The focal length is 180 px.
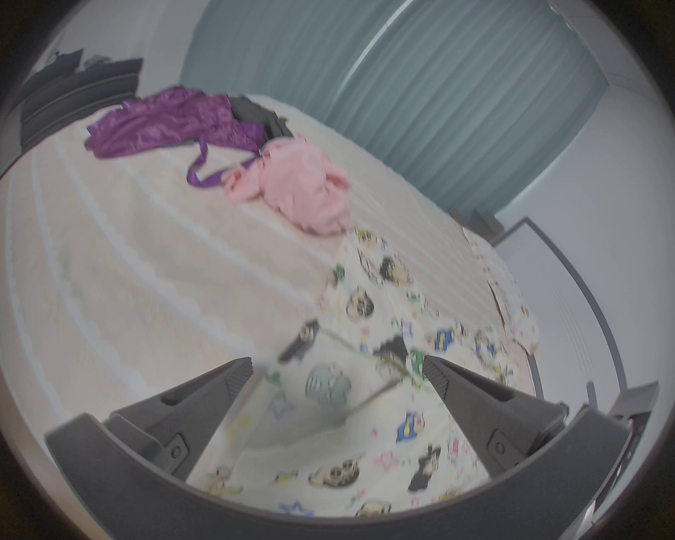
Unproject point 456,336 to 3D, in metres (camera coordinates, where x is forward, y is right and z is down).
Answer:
(0.273, 0.211, 0.118)

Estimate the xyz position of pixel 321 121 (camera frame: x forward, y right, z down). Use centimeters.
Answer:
(114.8, -10.9, -112.7)

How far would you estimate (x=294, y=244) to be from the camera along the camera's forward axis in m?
0.242

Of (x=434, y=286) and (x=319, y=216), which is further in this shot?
(x=434, y=286)

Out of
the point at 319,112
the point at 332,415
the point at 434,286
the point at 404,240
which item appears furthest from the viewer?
the point at 319,112

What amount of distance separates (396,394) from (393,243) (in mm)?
299

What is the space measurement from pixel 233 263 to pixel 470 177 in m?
1.726

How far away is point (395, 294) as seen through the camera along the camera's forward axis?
27.3 cm

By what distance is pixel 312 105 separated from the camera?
1072 mm

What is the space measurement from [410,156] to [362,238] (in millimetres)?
1297

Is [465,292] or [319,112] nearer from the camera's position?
[465,292]

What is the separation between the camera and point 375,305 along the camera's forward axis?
9.33 inches

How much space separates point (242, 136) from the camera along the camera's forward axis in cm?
30.9

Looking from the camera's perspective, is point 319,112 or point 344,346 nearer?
point 344,346

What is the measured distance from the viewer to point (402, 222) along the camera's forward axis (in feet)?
1.660

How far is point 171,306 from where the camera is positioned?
12.3 centimetres

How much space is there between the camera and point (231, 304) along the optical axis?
15.6 cm

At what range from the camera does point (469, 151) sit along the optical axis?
1.036m

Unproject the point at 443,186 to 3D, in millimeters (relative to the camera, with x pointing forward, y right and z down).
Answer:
(1285, 887, -686)

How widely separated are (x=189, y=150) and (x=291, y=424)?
1.437 ft

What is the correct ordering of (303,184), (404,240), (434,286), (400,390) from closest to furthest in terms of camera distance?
(400,390)
(303,184)
(434,286)
(404,240)

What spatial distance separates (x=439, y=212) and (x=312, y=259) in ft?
3.440

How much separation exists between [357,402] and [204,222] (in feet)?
0.866
